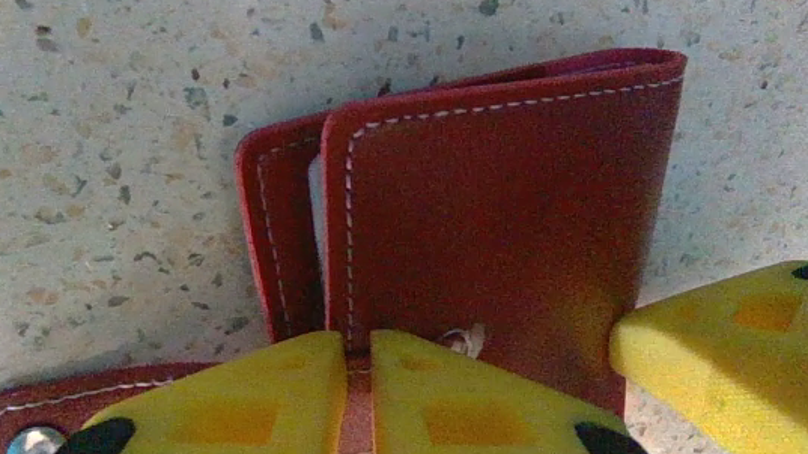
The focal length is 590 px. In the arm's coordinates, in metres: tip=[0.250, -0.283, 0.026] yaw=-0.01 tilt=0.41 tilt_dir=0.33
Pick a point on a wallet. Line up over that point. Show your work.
Wallet: at (483, 205)
Spot straight below the gripper: (352, 360)
Error right in the image ≈ 0.023 m
Error up in the image ≈ 0.023 m
Image right, in the arm's axes = (cos(yaw), sin(yaw)) = (cos(-0.01), sin(-0.01)) = (1.000, -0.010)
Image up, in the arm's axes = (-sin(yaw), cos(yaw)) = (0.010, 1.000)
Move = error right · image right + error up · image up = 0.023 · (1.000, -0.010) + 0.023 · (0.010, 1.000) = (0.023, 0.023) m
Target = tip + move = (0.250, -0.283) + (0.023, 0.023) = (0.273, -0.260) m
Distance to move = √(0.023² + 0.023²) = 0.033 m
Lined up already (within 0.02 m)? 0.033 ≥ 0.02, so no
